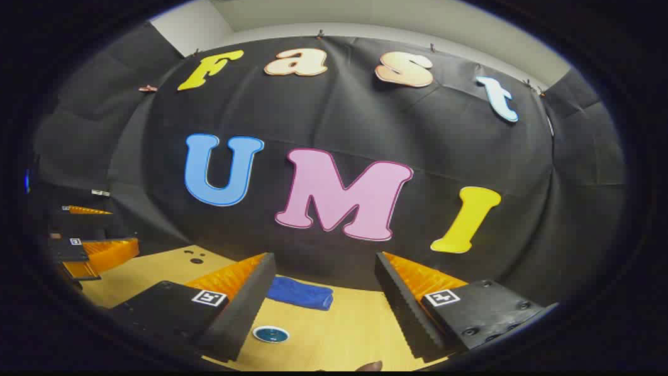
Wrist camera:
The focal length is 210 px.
Prompt: How much distance separates the camera from the spot at pixel (311, 77) in cm? Number only.
Response: 69.4

Prompt: What's the depth of the blue cloth located at (299, 293) in this frame in cm? Number only.
Response: 65.9

Prompt: What's the depth to the spot at pixel (377, 172) in cm? Number only.
Response: 63.7

Prompt: Give the depth of the spot at pixel (399, 43) relative to the camera. [cm] Number only.
Response: 69.1

